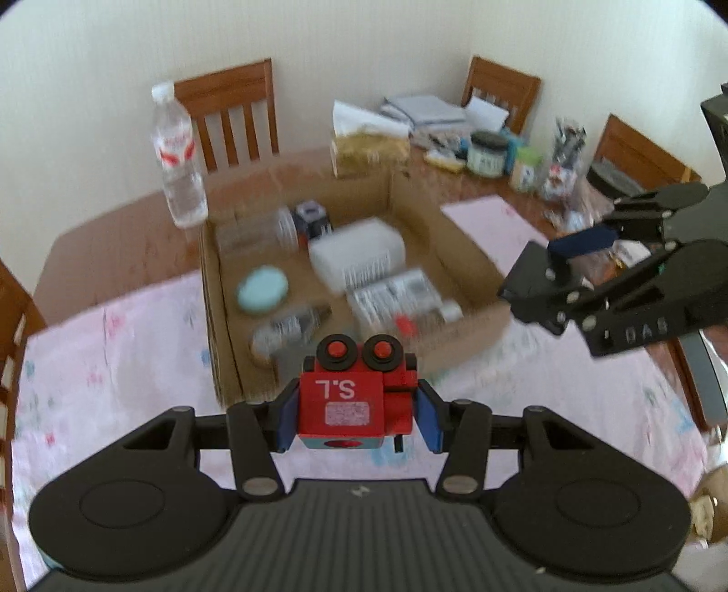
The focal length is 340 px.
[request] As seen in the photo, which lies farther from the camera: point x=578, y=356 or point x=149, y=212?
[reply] point x=149, y=212
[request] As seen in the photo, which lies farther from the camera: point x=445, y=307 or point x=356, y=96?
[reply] point x=356, y=96
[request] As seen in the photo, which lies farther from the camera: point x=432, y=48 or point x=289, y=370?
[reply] point x=432, y=48
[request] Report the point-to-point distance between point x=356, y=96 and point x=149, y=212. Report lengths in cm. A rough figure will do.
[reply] 105 centimeters
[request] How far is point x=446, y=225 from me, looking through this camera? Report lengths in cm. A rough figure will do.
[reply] 35 centimeters
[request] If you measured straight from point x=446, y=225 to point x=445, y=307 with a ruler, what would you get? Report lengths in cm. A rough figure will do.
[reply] 11 centimeters
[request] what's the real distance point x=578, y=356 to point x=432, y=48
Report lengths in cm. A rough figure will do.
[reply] 144 centimeters
